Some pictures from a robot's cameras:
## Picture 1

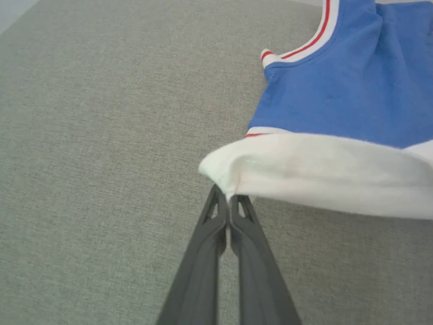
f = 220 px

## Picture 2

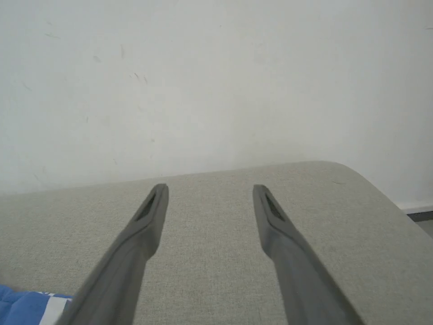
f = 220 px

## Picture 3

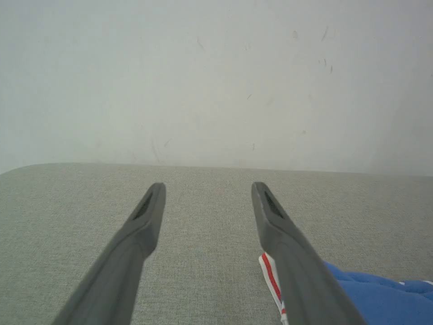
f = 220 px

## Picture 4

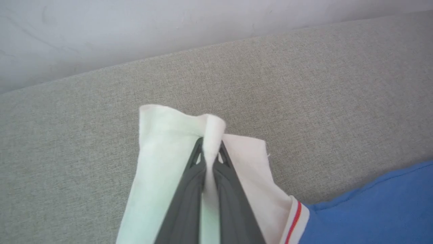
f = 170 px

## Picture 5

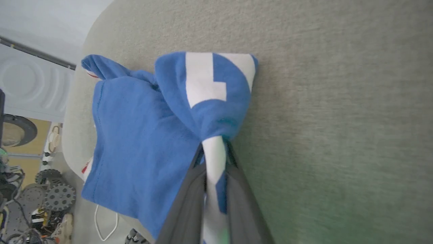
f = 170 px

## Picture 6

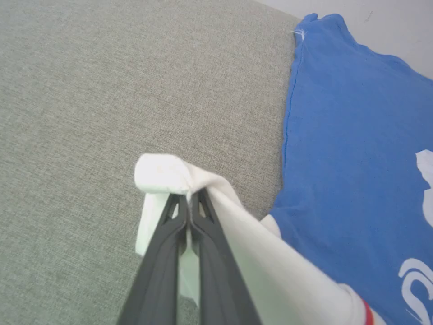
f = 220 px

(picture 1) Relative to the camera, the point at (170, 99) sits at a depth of 0.203 metres.
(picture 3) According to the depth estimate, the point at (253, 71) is 0.500 metres from the camera.
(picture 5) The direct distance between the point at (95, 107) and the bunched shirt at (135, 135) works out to 0.100 metres.
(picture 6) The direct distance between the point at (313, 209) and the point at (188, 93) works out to 0.122 metres.
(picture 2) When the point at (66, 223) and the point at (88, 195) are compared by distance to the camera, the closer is the point at (66, 223).
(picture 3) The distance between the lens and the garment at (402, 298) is 0.199 metres.
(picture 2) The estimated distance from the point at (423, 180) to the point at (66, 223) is 0.963 metres.
